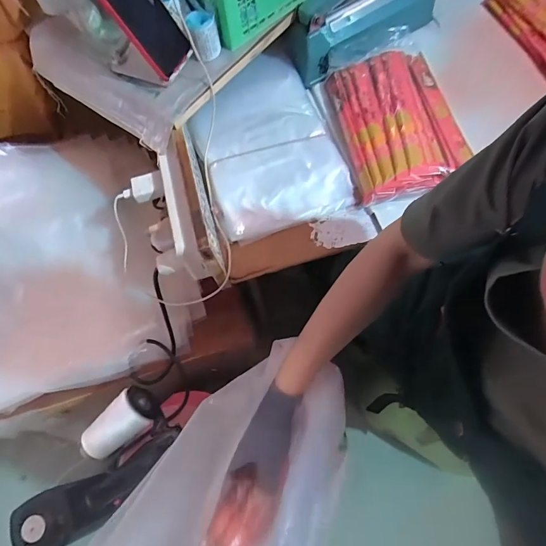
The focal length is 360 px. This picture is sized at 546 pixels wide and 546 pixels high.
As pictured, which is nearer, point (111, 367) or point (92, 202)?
point (111, 367)

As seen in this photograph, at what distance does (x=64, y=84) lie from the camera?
0.61m

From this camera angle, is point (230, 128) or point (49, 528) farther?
point (230, 128)

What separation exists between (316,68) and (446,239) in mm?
465

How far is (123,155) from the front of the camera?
80.5 centimetres

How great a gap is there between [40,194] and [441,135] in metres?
0.73

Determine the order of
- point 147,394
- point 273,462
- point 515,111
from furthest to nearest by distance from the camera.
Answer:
point 515,111 > point 147,394 > point 273,462

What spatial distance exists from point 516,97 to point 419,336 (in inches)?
18.29

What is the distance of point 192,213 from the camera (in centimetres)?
46.7

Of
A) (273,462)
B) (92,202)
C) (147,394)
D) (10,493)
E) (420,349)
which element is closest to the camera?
(273,462)

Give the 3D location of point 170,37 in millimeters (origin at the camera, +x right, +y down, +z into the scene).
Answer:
(-154, -353, 535)

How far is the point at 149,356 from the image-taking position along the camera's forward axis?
63.8 cm

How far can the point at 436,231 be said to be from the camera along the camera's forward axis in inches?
12.24

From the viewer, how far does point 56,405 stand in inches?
25.09

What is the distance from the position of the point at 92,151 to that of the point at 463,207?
79.6 cm

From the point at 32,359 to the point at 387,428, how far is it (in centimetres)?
74.8

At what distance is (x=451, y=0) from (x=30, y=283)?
0.95 metres

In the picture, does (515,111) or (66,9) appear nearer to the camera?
(66,9)

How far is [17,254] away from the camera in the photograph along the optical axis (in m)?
0.67

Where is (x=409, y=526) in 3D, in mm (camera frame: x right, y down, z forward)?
(243, 451, 635)

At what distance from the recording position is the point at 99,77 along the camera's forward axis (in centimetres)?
57.5

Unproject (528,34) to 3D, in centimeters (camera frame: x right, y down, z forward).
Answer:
(44.2, -41.3, 61.8)

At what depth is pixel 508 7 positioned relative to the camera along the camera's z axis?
25.06 inches
